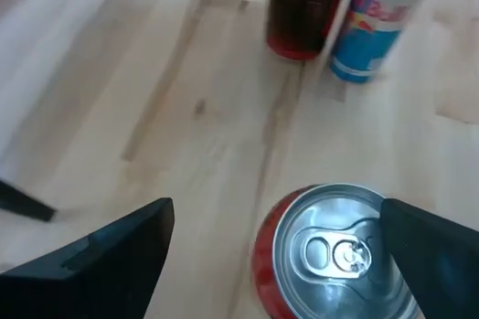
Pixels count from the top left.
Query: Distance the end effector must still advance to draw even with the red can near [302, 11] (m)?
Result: Looks like 0.175m.
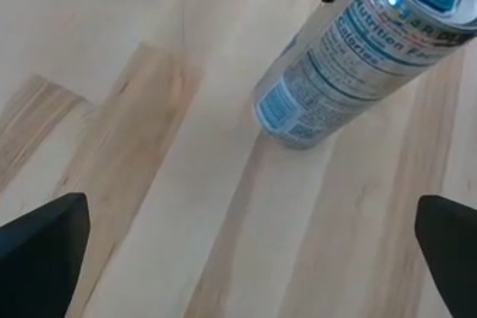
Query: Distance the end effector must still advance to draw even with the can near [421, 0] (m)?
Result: Looks like 0.067m.
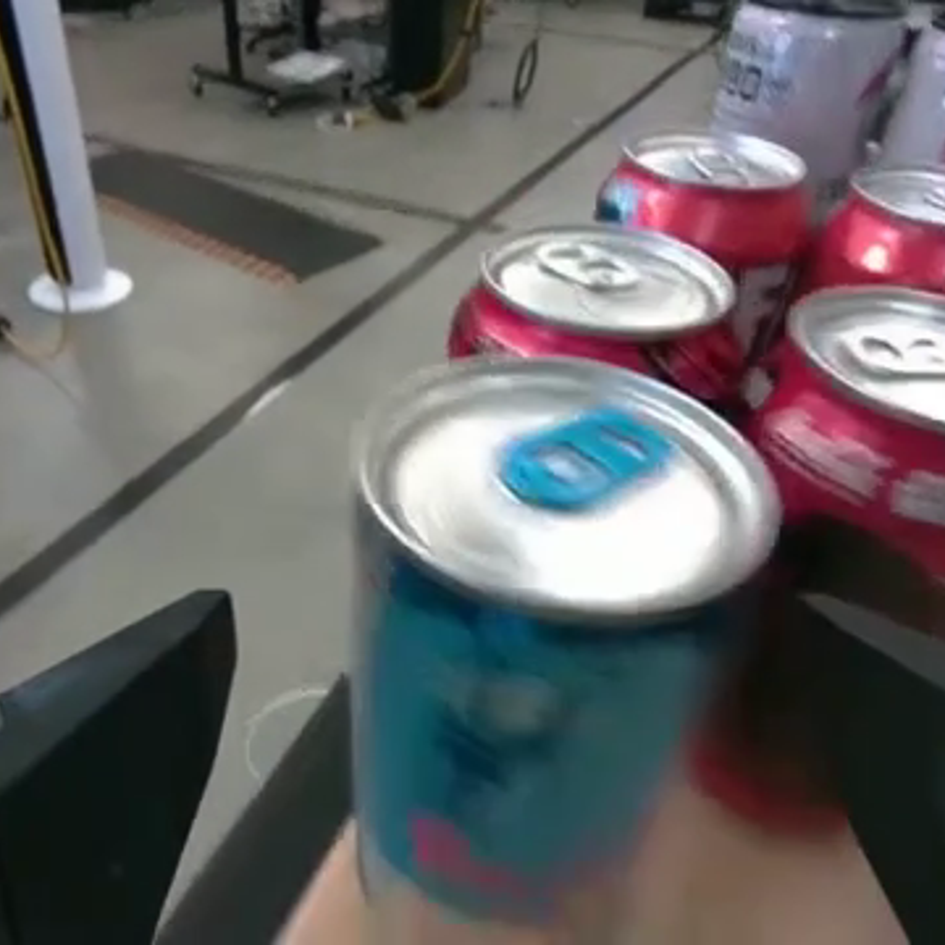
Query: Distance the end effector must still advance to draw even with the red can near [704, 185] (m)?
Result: Looks like 0.155m.
